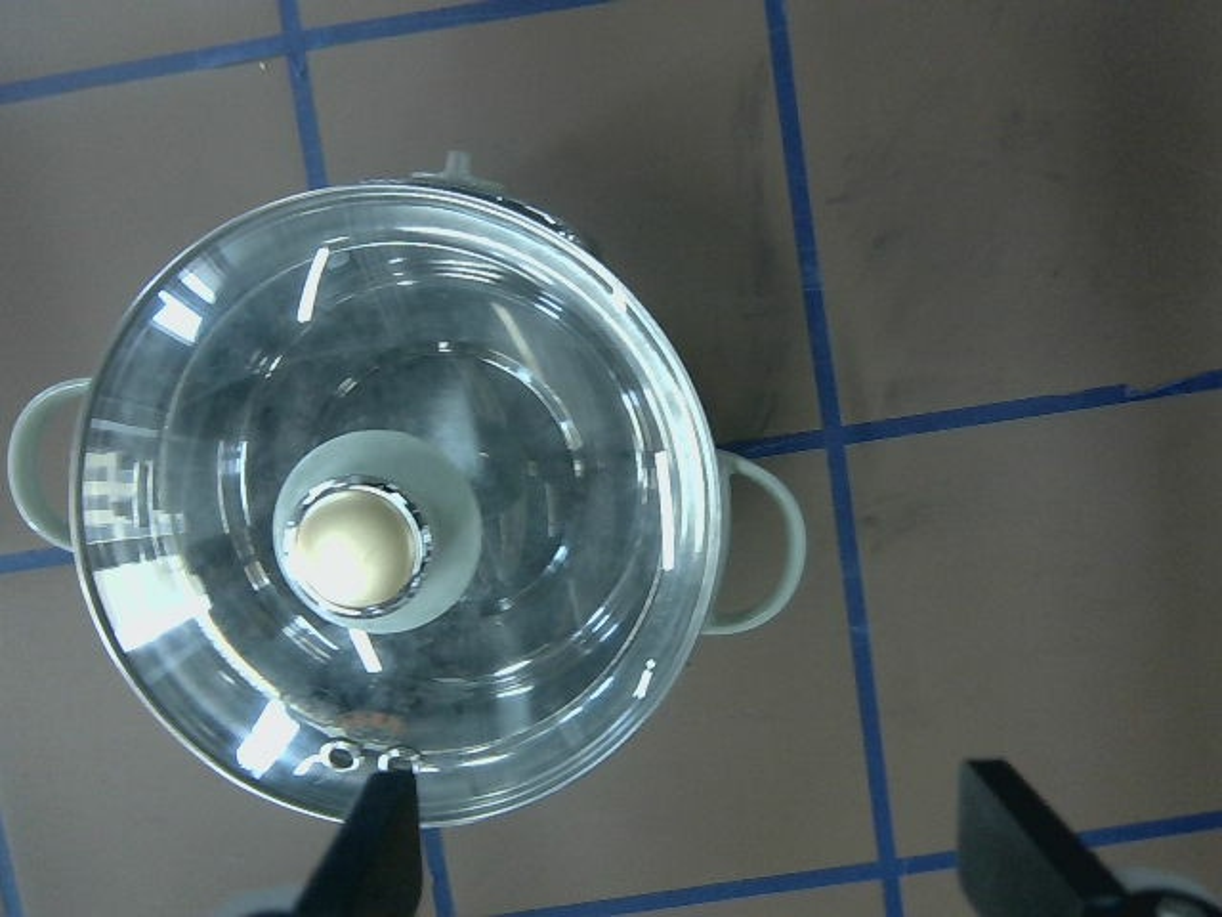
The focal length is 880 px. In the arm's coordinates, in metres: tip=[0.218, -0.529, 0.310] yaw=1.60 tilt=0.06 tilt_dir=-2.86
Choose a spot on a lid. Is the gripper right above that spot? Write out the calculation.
Lid: pixel (396, 524)
Going straight down, the gripper lands at: (655, 592)
Gap right in the picture ≈ -0.080 m
Gap up in the picture ≈ 0.036 m
Picture right, in the arm's axes = (cos(yaw), sin(yaw)) = (cos(1.60), sin(1.60)) = (-0.029, 1.000)
Picture up, in the arm's axes = (-sin(yaw), cos(yaw)) = (-1.000, -0.029)
Move = gap right · picture right + gap up · picture up = -0.080 · (-0.029, 1.000) + 0.036 · (-1.000, -0.029) = (-0.034, -0.081) m
Target = tip + move = (0.218, -0.529) + (-0.034, -0.081) = (0.184, -0.610) m
Distance to move = √((-0.034)² + (-0.081)²) = 0.088 m
Lined up (within 0.02 m)? 0.088 ≥ 0.02, so no
